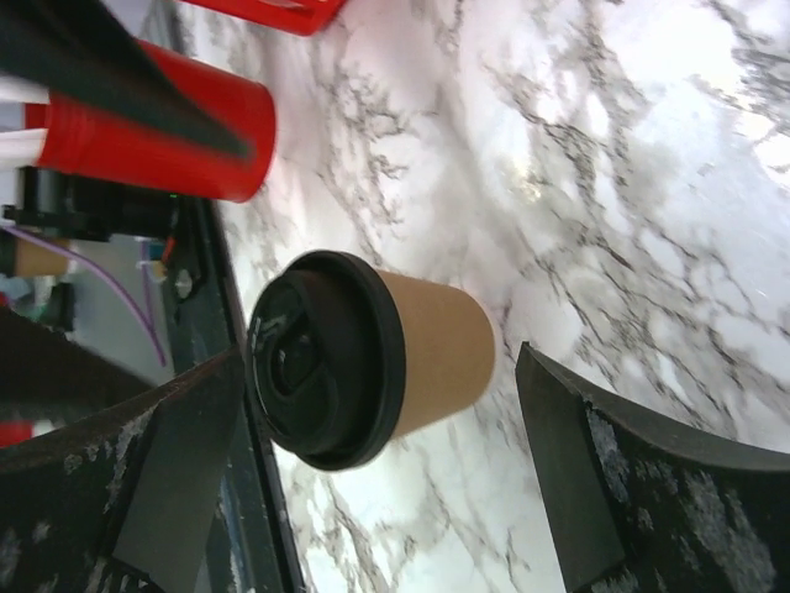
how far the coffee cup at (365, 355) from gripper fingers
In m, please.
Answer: 0.022
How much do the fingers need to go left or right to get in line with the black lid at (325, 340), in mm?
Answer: left: 19
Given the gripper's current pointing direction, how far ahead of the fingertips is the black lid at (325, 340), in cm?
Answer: 1.6
